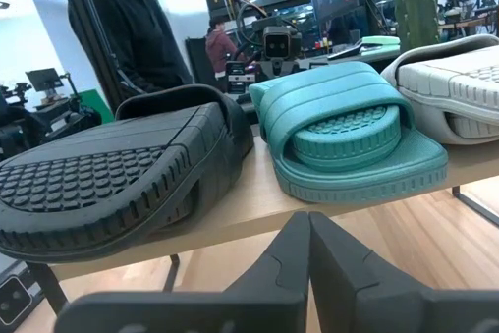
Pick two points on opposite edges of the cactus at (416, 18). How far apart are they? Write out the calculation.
True size ~ 6.3 cm
Endpoints: (397, 20), (436, 18)
Size in pixels = sqrt((436 - 397)**2 + (20 - 18)**2) = 39 px
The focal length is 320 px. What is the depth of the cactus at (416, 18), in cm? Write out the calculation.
Depth = focal length * true size / size in pixels = 320 * 6.3 / 39 = 51.7 cm
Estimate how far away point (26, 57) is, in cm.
376.0
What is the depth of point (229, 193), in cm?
24.7
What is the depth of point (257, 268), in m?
0.07
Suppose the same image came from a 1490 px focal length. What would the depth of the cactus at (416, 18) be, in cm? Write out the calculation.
Depth = focal length * true size / size in pixels = 1490 * 6.3 / 39 = 240.7 cm
